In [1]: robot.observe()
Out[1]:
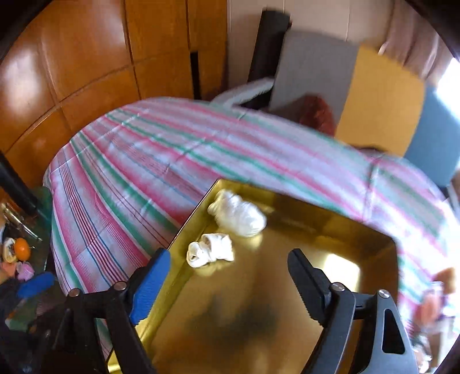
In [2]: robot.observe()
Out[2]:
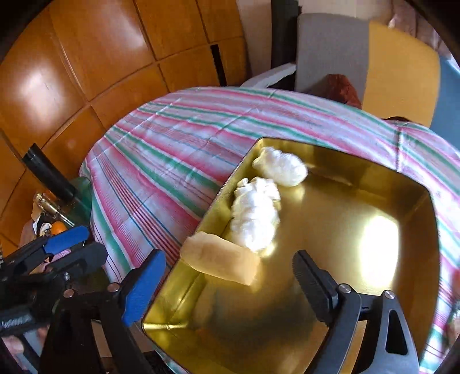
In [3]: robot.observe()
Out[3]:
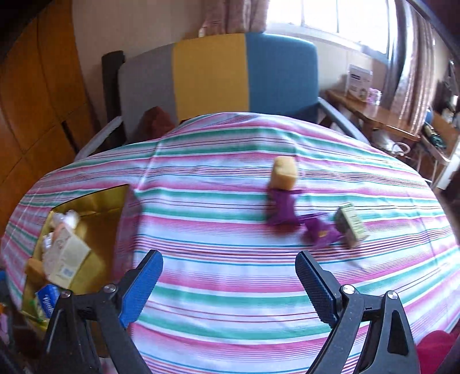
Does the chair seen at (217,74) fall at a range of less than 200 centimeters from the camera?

Yes

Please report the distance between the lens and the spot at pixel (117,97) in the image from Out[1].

Approximately 59.2 centimeters

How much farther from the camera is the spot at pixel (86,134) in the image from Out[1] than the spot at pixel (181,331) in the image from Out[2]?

29.9 centimeters

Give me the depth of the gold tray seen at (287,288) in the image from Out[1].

Approximately 18.3 centimeters

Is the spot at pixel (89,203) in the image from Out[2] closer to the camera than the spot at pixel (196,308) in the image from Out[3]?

No

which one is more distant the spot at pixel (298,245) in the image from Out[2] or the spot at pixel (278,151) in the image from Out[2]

The spot at pixel (278,151) in the image from Out[2]

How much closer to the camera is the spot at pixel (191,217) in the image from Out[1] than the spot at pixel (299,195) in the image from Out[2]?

4.0 centimeters

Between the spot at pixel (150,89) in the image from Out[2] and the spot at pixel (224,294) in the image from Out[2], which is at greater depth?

The spot at pixel (150,89) in the image from Out[2]

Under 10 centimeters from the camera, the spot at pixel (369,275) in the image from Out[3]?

No

